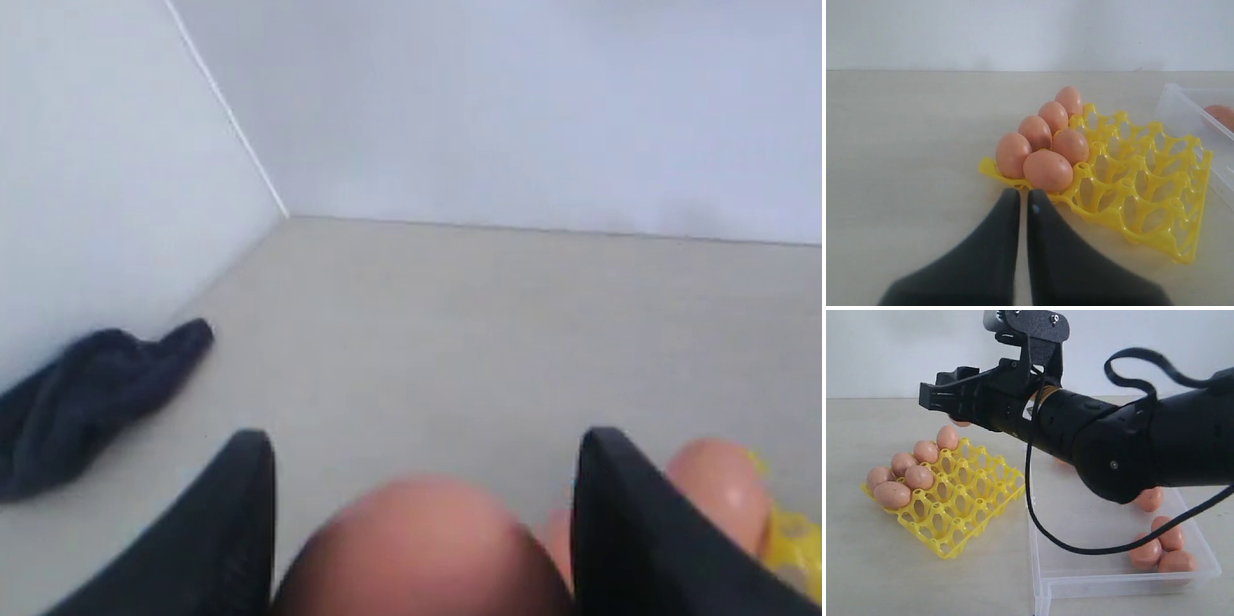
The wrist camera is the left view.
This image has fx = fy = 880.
| depth at the dark cloth at (87, 391) | 71.9 cm |
| pixel (762, 63) → the dark cloth at (87, 391) length | 55.1 cm |
| the brown egg at (426, 606) camera range | 8.2 cm |
